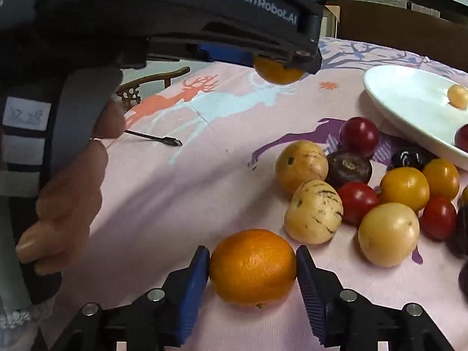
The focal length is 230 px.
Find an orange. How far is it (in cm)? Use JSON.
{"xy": [253, 267], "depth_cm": 10.7}
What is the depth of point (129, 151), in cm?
25.9
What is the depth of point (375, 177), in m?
0.182
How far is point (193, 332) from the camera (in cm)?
11.7
